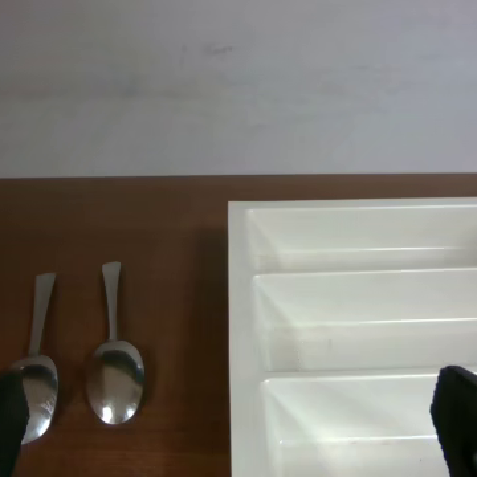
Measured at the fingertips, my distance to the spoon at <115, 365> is 9.1in.
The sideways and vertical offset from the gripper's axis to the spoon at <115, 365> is 3.3in to the left and 5.5in down.
